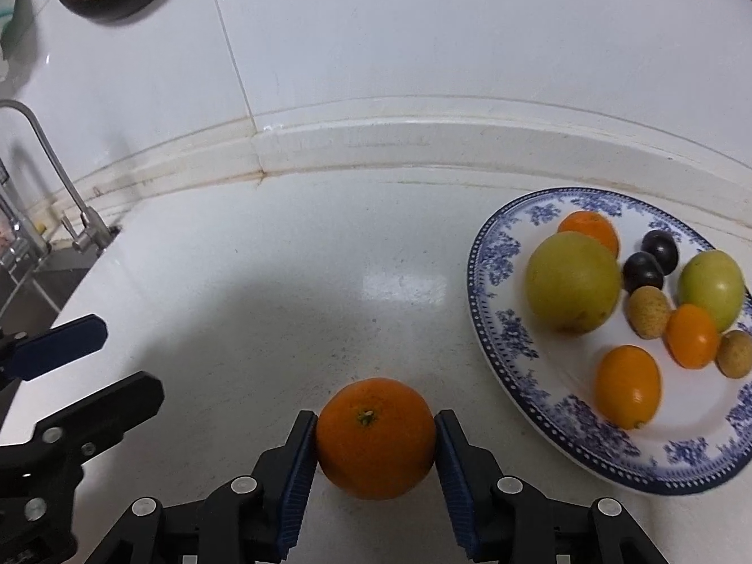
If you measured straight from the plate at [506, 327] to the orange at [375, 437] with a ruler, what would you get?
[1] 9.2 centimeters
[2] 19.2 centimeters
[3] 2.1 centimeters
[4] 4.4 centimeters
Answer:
1
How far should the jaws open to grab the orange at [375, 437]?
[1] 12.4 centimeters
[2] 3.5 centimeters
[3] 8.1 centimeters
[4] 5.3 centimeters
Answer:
2
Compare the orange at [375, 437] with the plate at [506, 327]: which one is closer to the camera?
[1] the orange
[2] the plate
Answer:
1
